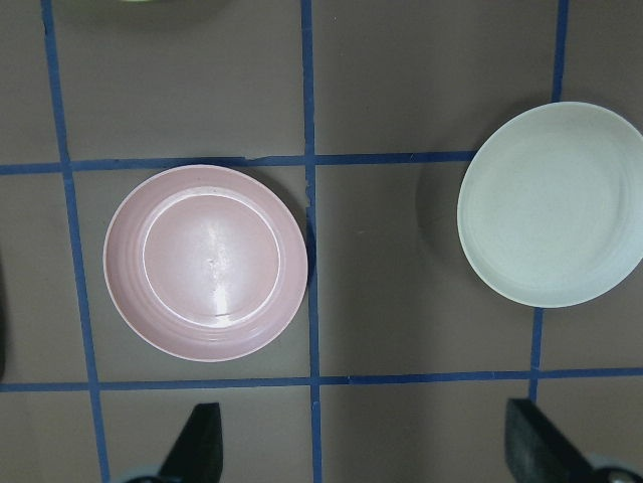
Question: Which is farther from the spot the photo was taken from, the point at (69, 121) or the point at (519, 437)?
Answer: the point at (69, 121)

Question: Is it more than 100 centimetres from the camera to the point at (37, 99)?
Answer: no

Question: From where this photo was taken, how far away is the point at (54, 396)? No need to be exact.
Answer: 52 centimetres

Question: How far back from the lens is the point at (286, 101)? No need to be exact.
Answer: 46 centimetres

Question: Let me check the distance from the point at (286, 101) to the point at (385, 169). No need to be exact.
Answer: 12 centimetres

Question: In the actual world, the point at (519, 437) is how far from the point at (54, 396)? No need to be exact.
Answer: 53 centimetres

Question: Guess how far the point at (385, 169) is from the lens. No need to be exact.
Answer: 47 centimetres

